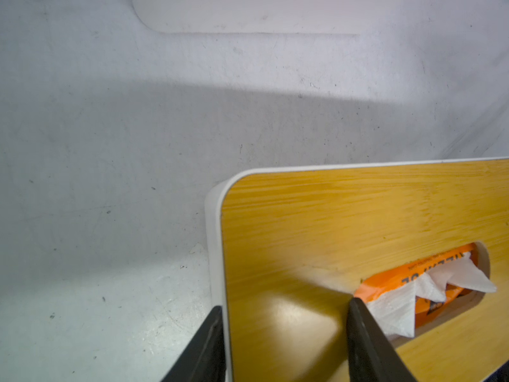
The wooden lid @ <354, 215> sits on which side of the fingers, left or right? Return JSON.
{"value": "right"}

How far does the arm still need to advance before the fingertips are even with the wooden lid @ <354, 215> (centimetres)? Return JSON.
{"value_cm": 1.3}

